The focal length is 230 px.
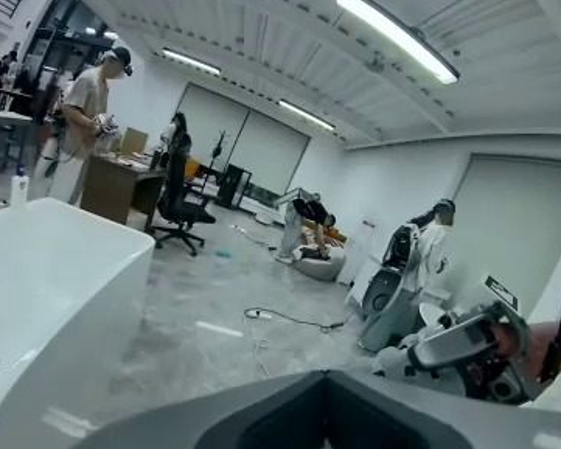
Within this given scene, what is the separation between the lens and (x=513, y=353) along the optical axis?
5.53 inches

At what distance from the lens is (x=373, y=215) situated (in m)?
3.854

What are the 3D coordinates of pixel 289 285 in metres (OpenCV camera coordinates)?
(0.102, 0.744, 2.822)

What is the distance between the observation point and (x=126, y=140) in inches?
210.11

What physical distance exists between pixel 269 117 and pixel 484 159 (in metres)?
4.667

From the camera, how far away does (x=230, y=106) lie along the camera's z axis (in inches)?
219.75

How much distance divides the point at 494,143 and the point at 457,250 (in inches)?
56.50

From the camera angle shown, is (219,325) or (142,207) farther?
(142,207)

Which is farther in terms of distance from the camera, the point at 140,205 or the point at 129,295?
the point at 140,205

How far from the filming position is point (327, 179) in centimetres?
584.9

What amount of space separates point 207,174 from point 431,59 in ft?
17.434

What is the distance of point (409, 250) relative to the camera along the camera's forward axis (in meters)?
1.701

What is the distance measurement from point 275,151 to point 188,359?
5184 millimetres

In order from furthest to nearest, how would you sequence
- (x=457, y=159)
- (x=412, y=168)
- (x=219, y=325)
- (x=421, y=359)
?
1. (x=412, y=168)
2. (x=457, y=159)
3. (x=219, y=325)
4. (x=421, y=359)

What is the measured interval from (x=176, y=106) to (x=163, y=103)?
1.046 ft

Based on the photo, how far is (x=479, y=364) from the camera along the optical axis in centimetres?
15.7

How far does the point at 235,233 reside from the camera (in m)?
4.119

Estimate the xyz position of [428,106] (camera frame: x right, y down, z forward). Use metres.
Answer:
(1.758, -1.557, 2.459)

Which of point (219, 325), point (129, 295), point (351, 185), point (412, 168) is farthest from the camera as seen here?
point (351, 185)

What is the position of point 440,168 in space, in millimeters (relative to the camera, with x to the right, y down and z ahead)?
(2180, -859, 2788)

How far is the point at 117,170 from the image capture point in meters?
1.789

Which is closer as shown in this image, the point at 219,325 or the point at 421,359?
the point at 421,359

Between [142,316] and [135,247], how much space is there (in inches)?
20.52
